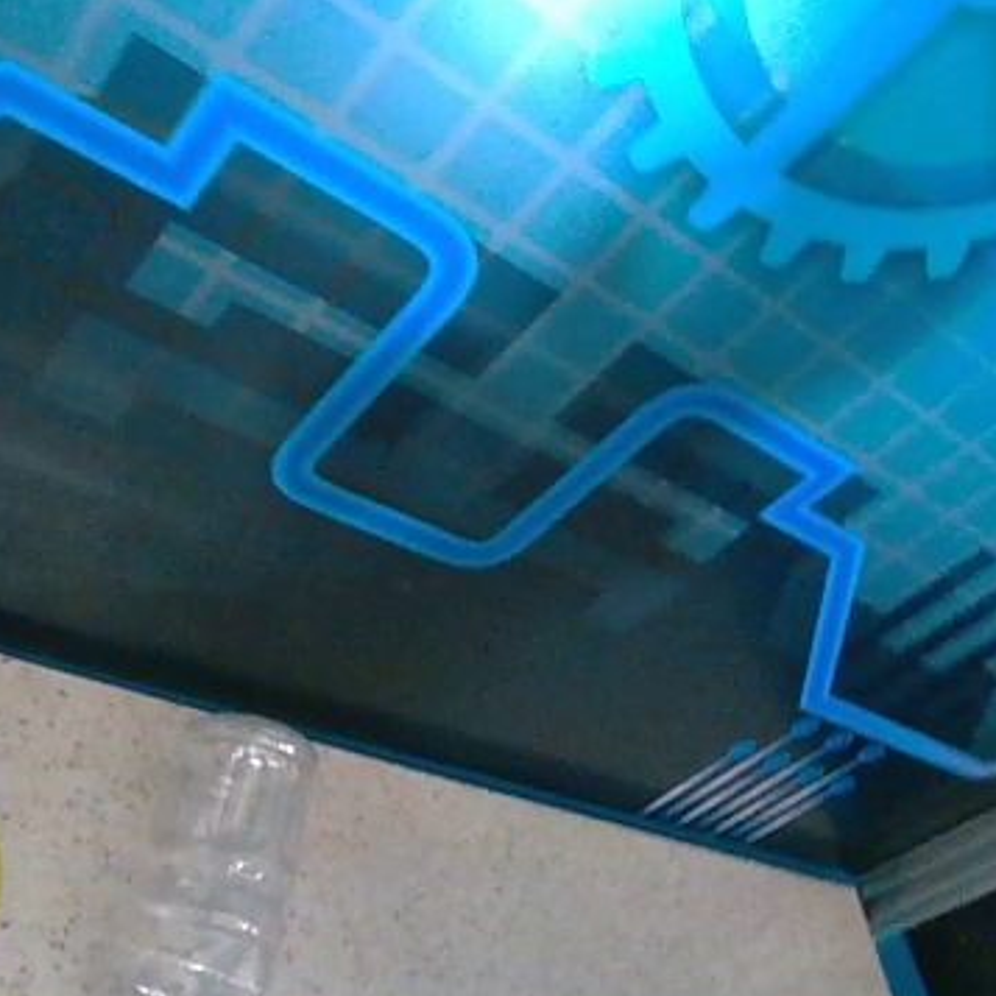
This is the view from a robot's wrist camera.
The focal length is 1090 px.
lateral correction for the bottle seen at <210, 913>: left
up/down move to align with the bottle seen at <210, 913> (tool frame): 282 mm down
